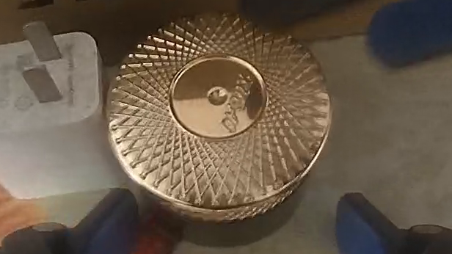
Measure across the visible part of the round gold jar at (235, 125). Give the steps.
Actual size ≈ 5.6 cm
Opposite edges: (119, 70), (312, 162)
Size in pixels = √((312 - 119)² + (162 - 70)²) = 214 px
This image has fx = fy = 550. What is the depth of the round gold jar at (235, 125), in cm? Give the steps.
Distance = focal length × actual size / size in pixels = 550 × 5.6 / 214 = 14.4 cm
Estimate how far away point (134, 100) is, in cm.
14.0
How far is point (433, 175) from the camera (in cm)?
17.6
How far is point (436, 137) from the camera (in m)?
0.183
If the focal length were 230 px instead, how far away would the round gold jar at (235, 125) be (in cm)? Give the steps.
Distance = focal length × actual size / size in pixels = 230 × 5.6 / 214 = 6.0 cm
